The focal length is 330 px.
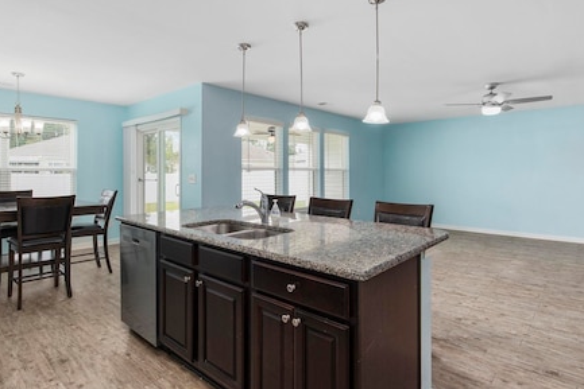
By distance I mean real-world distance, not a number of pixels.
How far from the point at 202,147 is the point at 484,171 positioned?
579 cm

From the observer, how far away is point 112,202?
14.0ft

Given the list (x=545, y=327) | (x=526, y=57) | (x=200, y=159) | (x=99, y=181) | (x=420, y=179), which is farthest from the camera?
(x=420, y=179)

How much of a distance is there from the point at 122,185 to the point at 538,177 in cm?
771

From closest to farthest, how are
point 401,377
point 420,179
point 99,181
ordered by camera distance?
point 401,377 < point 99,181 < point 420,179

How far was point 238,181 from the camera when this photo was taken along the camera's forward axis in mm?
4908

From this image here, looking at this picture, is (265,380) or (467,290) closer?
(265,380)

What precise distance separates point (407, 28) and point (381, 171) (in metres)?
5.70

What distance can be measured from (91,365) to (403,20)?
3.37 m

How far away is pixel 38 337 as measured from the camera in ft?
8.80

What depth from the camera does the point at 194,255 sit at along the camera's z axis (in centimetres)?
205

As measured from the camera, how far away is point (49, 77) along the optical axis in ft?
13.6

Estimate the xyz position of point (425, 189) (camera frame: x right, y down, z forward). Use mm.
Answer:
(3093, -155, 7712)

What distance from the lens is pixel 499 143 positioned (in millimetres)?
6701

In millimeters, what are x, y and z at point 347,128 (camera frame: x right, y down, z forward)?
(1183, -1431, 7031)

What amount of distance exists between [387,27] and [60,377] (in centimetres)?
344

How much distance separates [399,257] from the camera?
1.49 m

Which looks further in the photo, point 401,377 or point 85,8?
point 85,8

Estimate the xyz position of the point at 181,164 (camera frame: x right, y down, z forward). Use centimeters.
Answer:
(-159, -45, 481)

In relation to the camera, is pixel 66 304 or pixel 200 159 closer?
pixel 66 304

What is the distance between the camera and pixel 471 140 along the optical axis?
702cm

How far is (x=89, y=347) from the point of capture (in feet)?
8.28

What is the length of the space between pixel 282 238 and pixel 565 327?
264 centimetres
